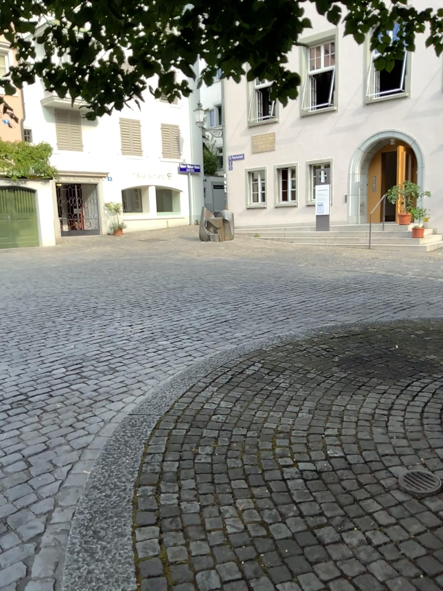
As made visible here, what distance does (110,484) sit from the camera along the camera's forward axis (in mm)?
2451

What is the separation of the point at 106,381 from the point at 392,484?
2574 mm

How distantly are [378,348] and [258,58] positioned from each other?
2811 mm

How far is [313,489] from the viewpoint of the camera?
243cm

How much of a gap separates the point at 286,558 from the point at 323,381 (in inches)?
80.5

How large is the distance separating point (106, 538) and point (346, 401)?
1976mm

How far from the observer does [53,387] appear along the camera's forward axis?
4113 mm

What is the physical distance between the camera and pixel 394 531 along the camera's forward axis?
211 cm

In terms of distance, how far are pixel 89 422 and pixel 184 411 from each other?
67 centimetres

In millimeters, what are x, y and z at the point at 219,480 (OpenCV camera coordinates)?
(-17, 960, 2518)

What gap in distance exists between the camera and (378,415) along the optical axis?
126 inches

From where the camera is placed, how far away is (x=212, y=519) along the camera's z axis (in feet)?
7.23

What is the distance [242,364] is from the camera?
432 centimetres

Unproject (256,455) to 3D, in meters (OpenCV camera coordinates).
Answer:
(0.19, 0.91, 2.77)

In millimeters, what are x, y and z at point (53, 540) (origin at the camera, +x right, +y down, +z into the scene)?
(-763, 1110, 2201)

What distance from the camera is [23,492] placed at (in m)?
2.62

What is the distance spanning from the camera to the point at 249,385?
382 centimetres
